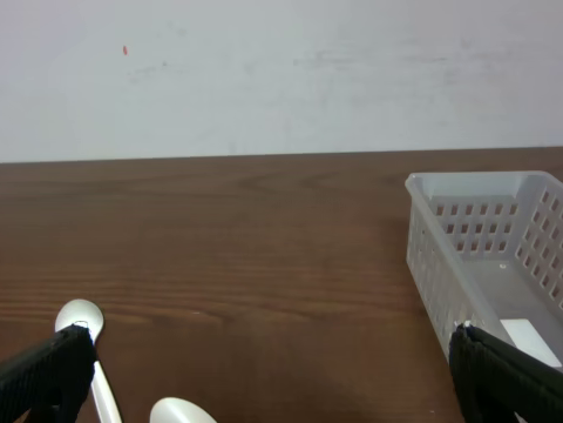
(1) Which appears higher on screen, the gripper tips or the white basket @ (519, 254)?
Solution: the white basket @ (519, 254)
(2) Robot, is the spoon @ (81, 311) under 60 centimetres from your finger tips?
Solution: yes
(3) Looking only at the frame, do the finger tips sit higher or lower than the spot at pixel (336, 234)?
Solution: lower
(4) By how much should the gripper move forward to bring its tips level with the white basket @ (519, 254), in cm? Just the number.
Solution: 23.5
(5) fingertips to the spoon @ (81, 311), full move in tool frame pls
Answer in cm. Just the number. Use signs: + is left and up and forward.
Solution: [16.3, -15.2, 18.8]
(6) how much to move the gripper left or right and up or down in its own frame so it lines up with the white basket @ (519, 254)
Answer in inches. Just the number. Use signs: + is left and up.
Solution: [-9.4, -4.8]
